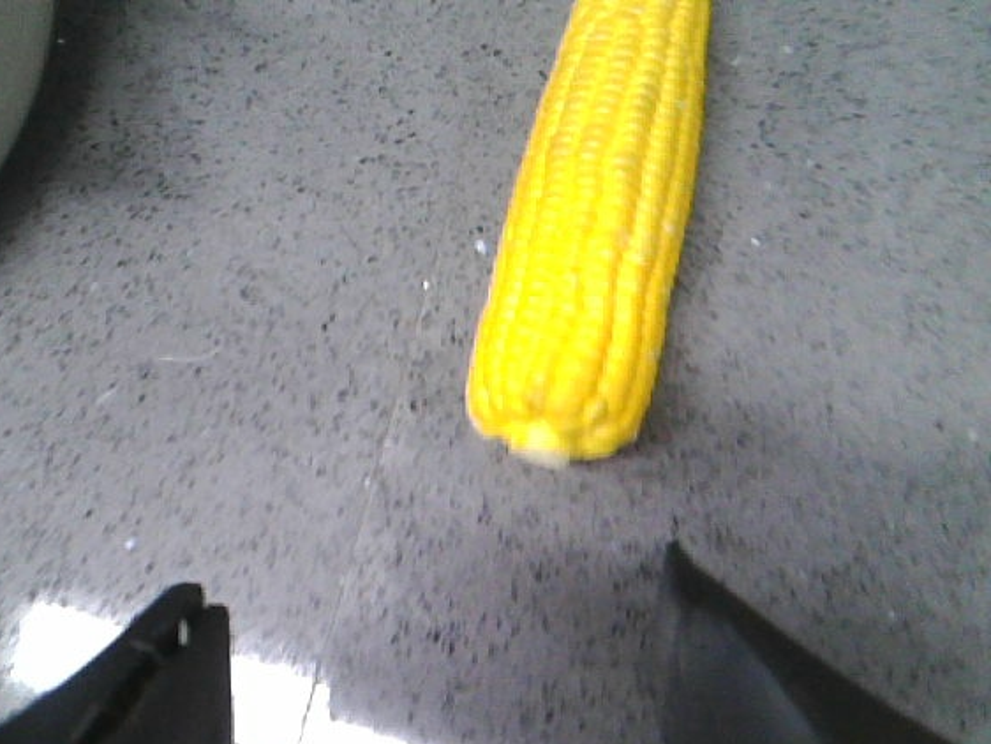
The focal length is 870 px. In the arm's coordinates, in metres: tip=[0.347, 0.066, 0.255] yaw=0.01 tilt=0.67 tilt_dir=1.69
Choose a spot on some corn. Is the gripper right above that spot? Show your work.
Corn: pixel (570, 339)
Spot straight below the gripper: (485, 660)
Gap right in the image ≈ 0.026 m
Gap up in the image ≈ 0.075 m
Image right, in the arm's axes = (cos(yaw), sin(yaw)) = (cos(0.01), sin(0.01)) = (1.000, 0.010)
Image up, in the arm's axes = (-sin(yaw), cos(yaw)) = (-0.010, 1.000)
Move = gap right * image right + gap up * image up = 0.026 * (1.000, 0.010) + 0.075 * (-0.010, 1.000) = (0.025, 0.075) m
New position = tip + move = (0.347, 0.066) + (0.025, 0.075) = (0.372, 0.141) m
Length of the move = sqrt(0.025^2 + 0.075^2) = 0.079 m
Lined up (within 0.02 m)? 0.079 >= 0.02, so no
